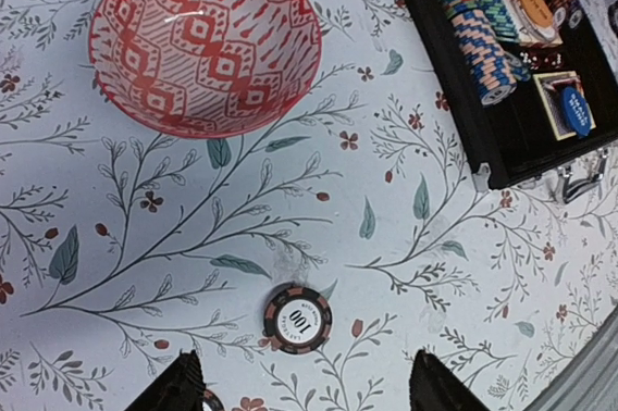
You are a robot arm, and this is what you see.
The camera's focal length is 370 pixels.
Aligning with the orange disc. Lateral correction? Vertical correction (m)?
right 0.226 m and up 0.126 m
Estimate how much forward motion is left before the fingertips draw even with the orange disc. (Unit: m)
0.282 m
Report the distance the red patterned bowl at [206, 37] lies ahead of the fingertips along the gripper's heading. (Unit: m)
0.168 m
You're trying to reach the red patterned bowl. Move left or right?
left
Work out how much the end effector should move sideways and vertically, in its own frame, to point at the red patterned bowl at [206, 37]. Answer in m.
left 0.062 m and up 0.078 m
